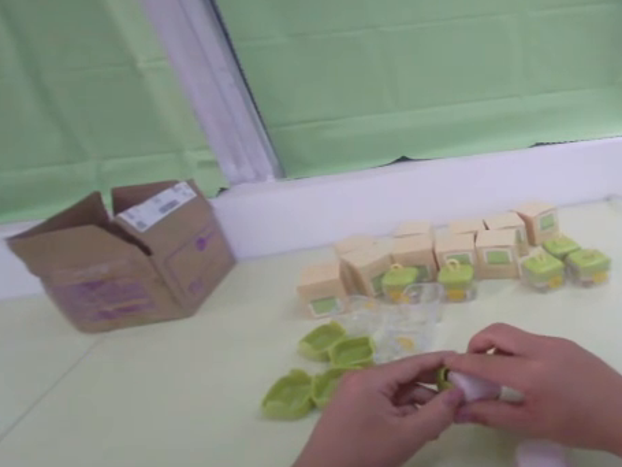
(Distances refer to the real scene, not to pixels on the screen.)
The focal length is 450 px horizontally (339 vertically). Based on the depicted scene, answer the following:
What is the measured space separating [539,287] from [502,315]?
6.4cm

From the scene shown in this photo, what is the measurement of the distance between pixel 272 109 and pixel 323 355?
0.541m

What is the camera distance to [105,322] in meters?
0.762

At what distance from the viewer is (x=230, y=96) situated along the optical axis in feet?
2.536

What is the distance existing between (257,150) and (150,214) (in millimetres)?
221

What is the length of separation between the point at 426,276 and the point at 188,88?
549 mm

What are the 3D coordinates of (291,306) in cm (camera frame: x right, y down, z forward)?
(-1.7, 11.9, 63.3)

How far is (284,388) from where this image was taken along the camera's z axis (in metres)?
0.493

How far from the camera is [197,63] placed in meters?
0.751

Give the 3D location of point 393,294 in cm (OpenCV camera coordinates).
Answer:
(10.5, 10.5, 59.9)

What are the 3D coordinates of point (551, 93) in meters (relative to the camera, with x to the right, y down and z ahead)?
(0.420, -0.330, 0.691)

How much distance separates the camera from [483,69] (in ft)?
2.290

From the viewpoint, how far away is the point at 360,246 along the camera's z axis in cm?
67.4

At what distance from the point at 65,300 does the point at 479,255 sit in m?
0.541

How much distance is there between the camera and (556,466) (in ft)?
1.011

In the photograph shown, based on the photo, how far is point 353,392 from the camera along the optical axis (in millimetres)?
329

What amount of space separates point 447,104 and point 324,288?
46.1 cm

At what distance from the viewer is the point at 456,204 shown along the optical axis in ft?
2.526
